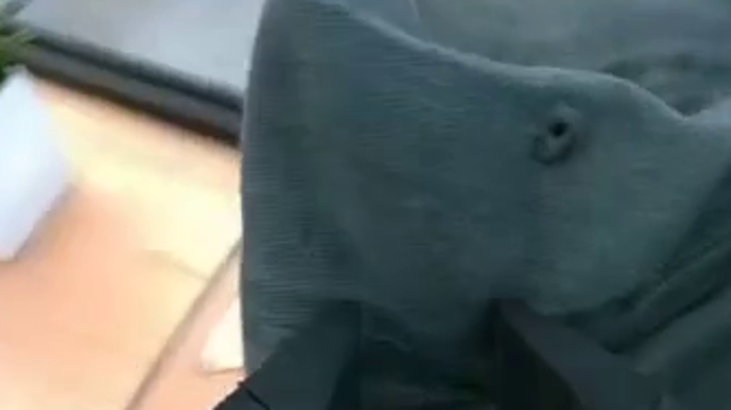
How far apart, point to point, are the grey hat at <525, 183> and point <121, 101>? 29.0 cm.
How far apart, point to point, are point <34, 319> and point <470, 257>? 24.5 cm.
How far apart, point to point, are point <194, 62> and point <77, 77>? 143.2 cm.
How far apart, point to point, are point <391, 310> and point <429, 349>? 1.0 cm.
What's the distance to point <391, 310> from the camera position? 11.1 cm.
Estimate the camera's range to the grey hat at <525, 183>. 11.2 cm.
